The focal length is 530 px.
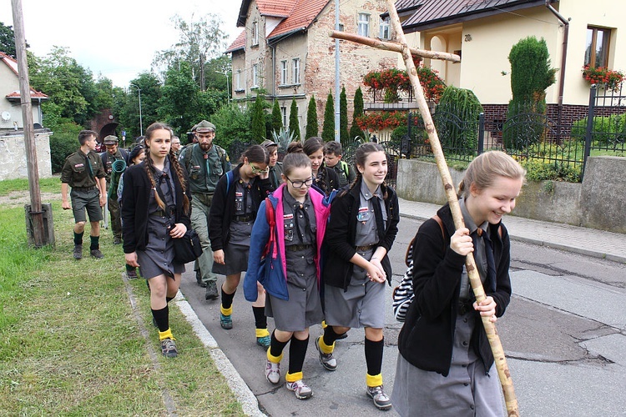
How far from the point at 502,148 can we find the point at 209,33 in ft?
171

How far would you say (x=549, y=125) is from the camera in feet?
35.8

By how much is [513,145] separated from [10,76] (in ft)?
124

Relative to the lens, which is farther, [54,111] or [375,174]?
[54,111]

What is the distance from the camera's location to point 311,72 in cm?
3034

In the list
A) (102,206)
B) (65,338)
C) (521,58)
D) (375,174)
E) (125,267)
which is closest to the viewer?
(375,174)

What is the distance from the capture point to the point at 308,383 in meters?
4.14

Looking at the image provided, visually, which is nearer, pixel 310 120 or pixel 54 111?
pixel 310 120

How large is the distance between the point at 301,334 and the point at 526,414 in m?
1.63

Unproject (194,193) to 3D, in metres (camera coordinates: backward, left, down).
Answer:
(-6.39, 1.43, -0.19)

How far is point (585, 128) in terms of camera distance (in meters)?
10.7

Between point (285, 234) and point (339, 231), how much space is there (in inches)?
17.0

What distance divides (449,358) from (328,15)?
99.8ft

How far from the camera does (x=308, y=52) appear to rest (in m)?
30.0

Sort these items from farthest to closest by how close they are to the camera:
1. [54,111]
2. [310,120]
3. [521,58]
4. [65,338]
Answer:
[54,111], [310,120], [521,58], [65,338]

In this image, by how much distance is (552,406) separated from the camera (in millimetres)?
3734

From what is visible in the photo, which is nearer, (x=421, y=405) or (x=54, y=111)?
(x=421, y=405)

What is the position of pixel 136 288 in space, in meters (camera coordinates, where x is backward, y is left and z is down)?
(-6.45, 2.14, 0.97)

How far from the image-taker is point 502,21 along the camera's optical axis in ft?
58.4

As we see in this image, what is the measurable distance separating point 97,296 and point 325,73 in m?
26.3

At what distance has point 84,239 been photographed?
31.2 feet

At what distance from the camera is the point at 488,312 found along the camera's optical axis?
7.01ft

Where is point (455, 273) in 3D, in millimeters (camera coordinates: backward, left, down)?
(-2131, -570, 262)
